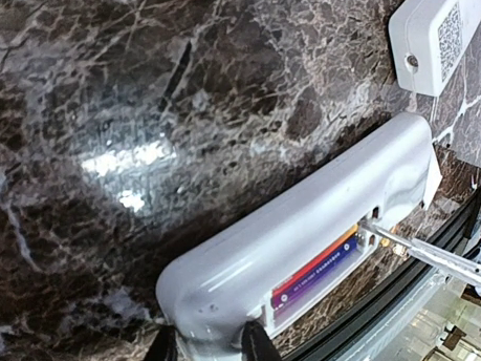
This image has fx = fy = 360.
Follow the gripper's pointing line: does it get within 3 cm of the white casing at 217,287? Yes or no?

Yes.

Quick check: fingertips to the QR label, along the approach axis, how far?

6.4 cm.

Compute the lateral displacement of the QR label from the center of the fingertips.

9.7 cm right.

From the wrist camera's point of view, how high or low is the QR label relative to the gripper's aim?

8.2 cm up.

